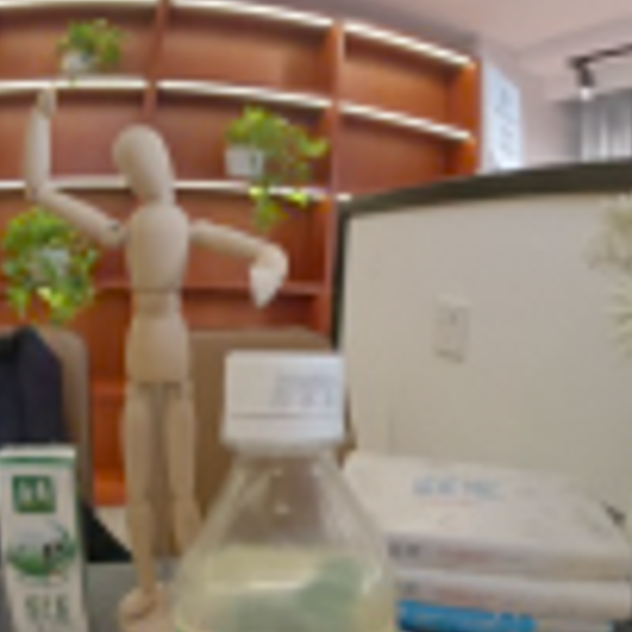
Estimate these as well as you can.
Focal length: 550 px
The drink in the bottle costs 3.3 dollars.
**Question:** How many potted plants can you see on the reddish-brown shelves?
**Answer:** There are three potted plants on the shelves.

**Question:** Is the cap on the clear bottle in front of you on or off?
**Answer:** On, closed

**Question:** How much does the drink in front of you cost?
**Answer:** The drink costs 3.3 dollars.

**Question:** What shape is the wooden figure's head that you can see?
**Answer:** Oval

**Question:** Estimate the distance between the camera and the wooden mannequin at pixel (159, 316).
**Answer:** 30.6 cm.

